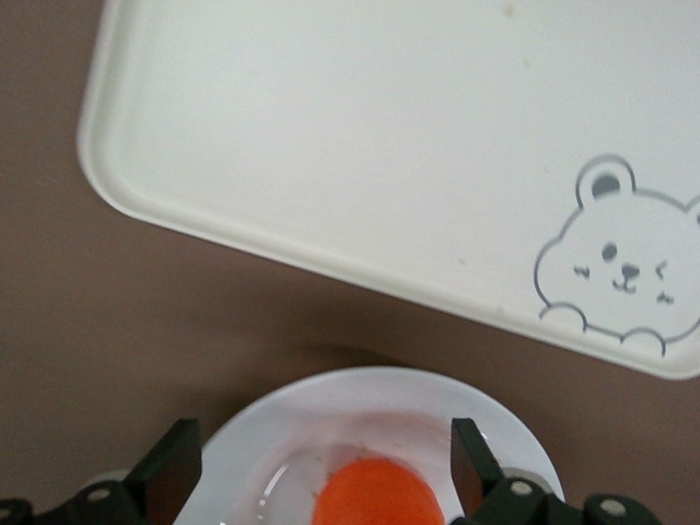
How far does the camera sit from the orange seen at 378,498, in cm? 22.0 centimetres.
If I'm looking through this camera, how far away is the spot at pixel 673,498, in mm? 279 millimetres.
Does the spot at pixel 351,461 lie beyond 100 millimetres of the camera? Yes.
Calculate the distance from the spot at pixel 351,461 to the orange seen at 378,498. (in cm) 3.1 centimetres.
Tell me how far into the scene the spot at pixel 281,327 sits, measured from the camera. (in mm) 240 millimetres.
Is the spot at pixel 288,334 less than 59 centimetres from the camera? Yes.
